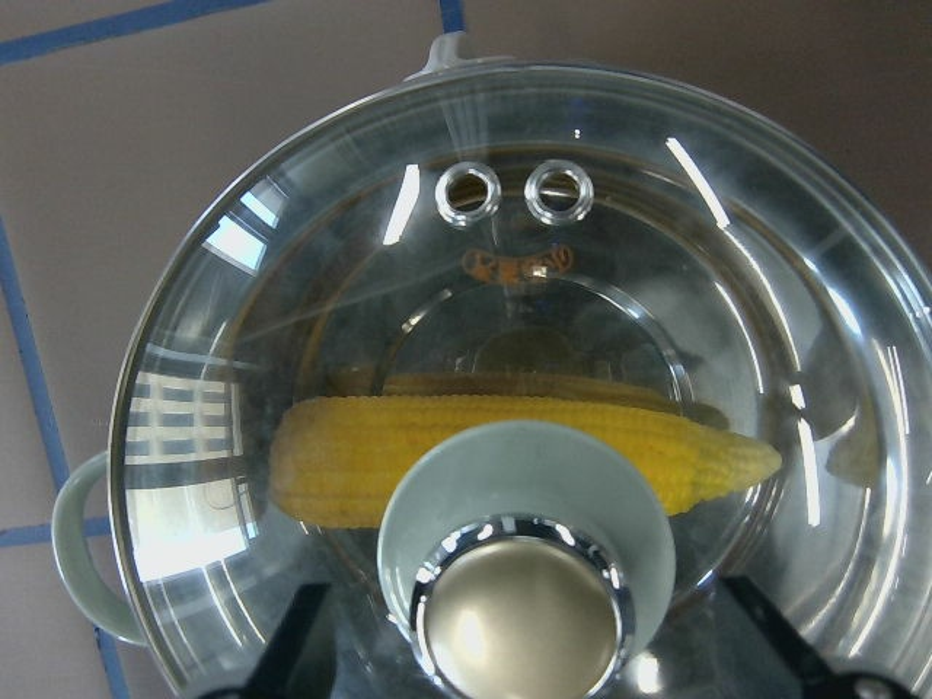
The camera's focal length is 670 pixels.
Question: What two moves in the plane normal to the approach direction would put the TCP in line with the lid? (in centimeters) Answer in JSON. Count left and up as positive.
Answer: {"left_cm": 1.5, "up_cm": 7.2}

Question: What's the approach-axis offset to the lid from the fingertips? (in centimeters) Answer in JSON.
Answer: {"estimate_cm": 11.3}

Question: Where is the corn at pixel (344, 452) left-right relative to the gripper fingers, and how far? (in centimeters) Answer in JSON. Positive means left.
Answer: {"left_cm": 5.5}

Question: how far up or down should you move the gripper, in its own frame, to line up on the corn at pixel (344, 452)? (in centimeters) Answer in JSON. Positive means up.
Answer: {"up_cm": 1.7}

